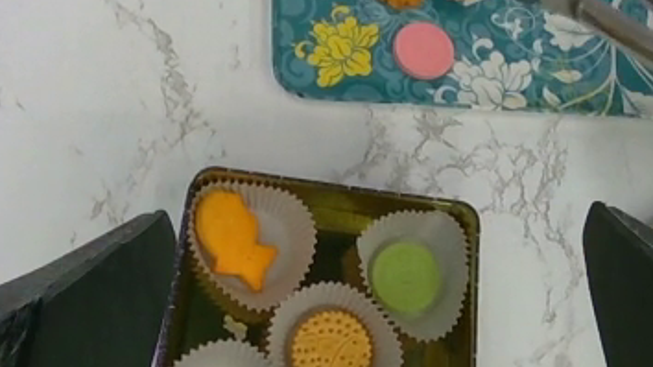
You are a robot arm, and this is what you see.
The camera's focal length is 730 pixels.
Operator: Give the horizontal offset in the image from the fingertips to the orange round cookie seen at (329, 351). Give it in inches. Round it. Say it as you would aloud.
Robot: left one inch
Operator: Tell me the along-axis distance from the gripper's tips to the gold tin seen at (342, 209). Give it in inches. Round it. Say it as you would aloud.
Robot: seven inches
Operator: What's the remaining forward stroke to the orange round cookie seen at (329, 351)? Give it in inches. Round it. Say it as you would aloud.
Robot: three inches
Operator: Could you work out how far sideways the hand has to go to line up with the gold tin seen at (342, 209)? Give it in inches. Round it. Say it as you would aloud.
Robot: left one inch
